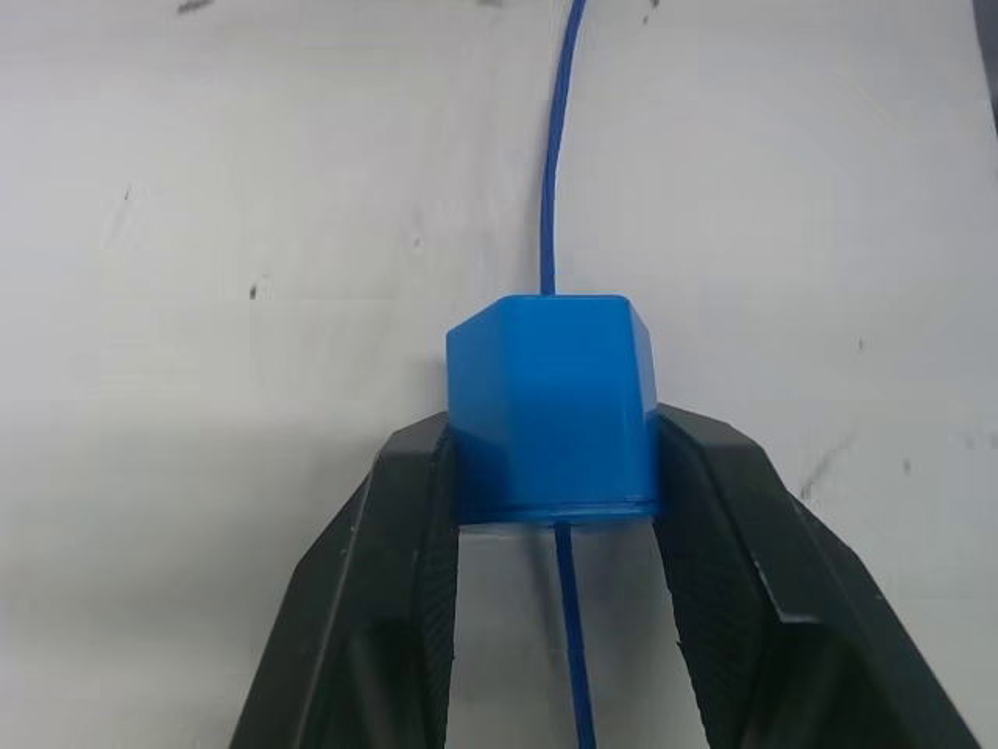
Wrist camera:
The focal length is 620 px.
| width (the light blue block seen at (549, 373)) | 0.03m |
